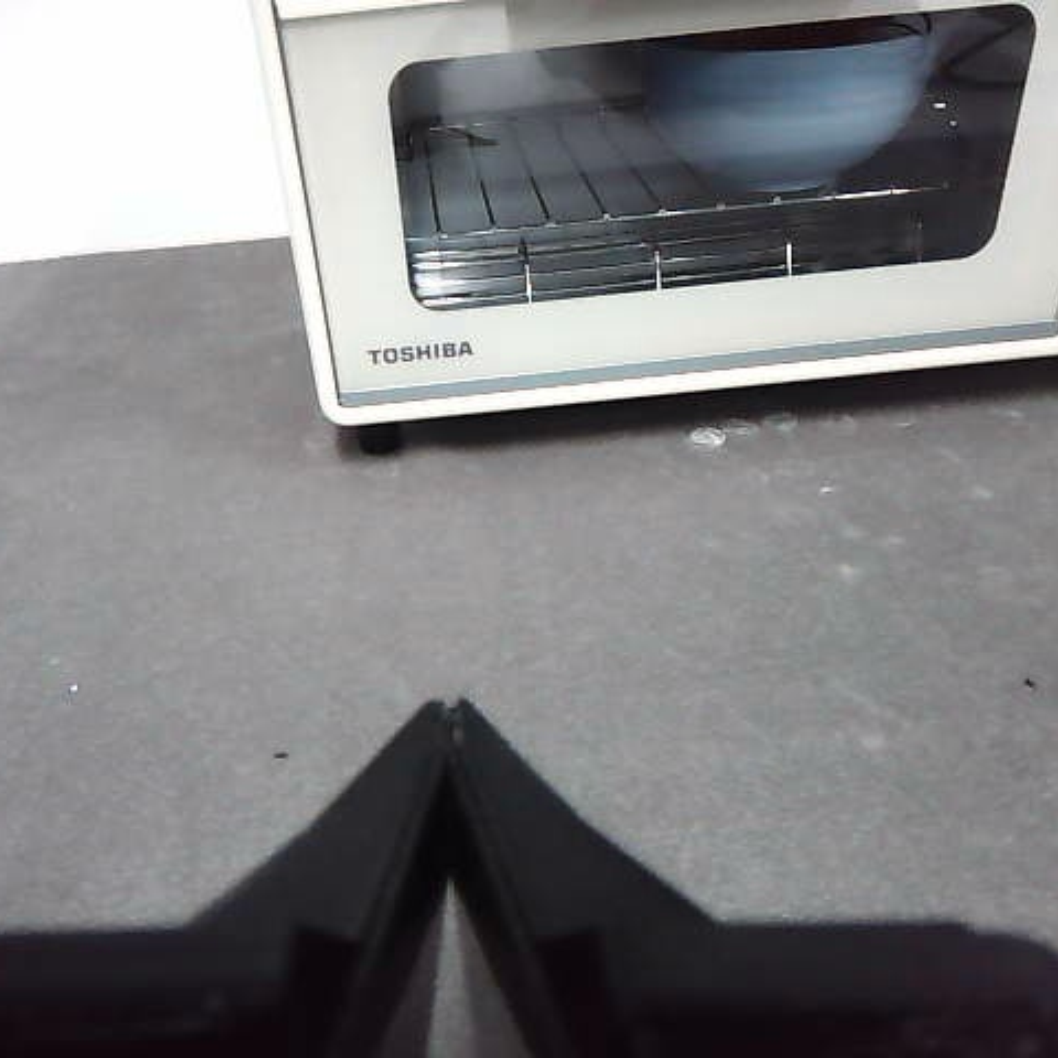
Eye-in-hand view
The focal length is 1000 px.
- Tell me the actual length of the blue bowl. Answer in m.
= 0.092
